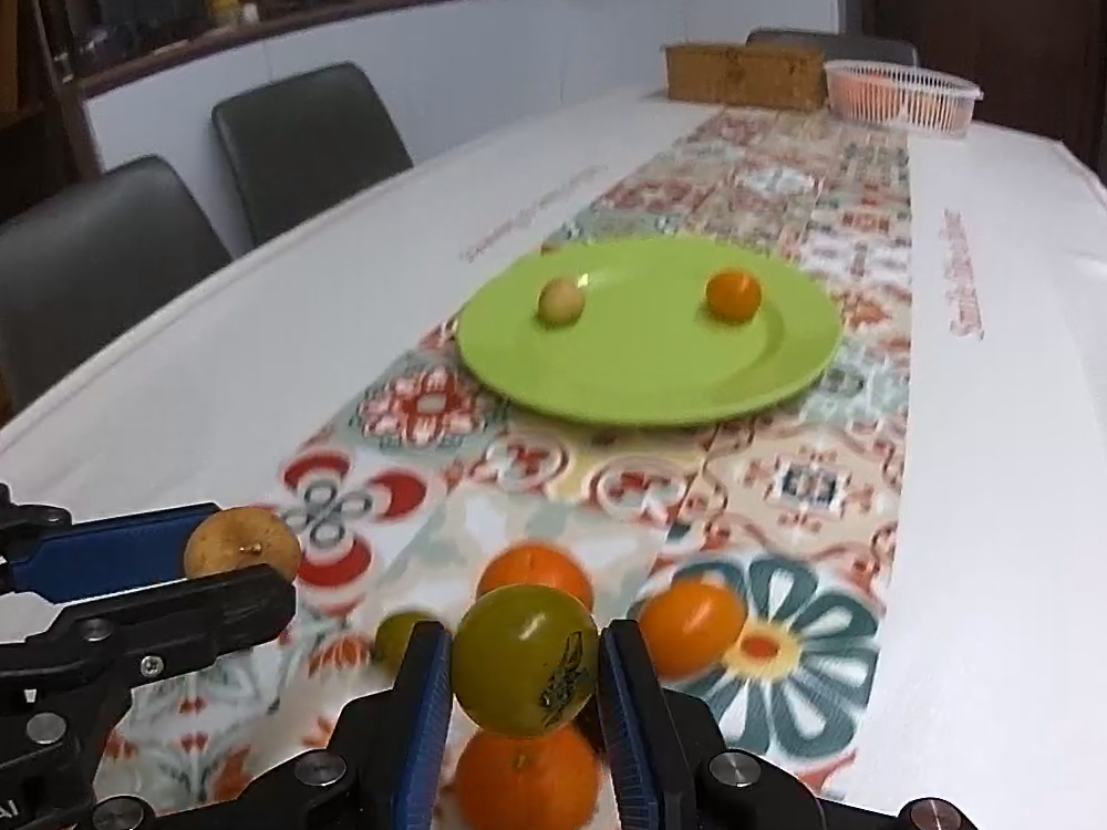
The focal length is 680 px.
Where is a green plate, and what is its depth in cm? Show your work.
Position in the image: (647, 360)
Edges: (457, 332), (839, 332)
Apparent span = 839 - 457 = 382 px
Actual span ≈ 21.1 cm
Distance = focal length * actual span / apparent span = 680 * 21.1 / 382 = 37.6 cm
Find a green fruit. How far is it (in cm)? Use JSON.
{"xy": [524, 644], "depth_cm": 11.0}
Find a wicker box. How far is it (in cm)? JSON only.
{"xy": [751, 75], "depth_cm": 90.1}
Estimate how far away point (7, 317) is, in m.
0.695
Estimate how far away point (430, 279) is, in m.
0.498
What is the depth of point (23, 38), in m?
0.719
